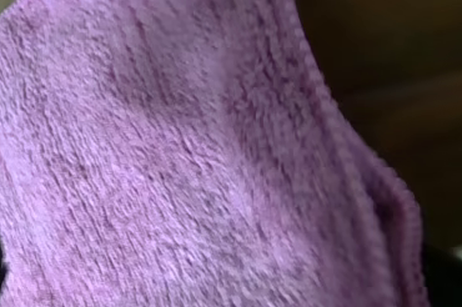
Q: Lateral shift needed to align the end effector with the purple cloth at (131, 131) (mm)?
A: Probably 19 millimeters left.
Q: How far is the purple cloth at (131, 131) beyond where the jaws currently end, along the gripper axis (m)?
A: 0.047 meters in the pointing direction.
